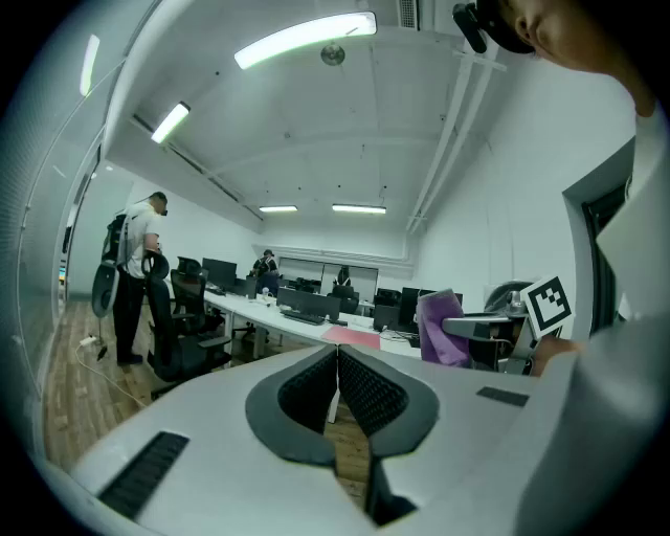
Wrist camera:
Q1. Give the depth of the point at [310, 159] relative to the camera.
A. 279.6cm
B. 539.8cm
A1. A

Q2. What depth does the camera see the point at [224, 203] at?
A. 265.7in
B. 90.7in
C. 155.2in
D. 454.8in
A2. C

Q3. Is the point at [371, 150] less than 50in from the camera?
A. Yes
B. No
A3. B

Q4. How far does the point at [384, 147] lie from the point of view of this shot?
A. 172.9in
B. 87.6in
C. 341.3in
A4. B

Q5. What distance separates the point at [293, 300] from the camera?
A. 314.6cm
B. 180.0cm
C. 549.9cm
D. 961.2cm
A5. B

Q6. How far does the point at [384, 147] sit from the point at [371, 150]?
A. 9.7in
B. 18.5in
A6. A

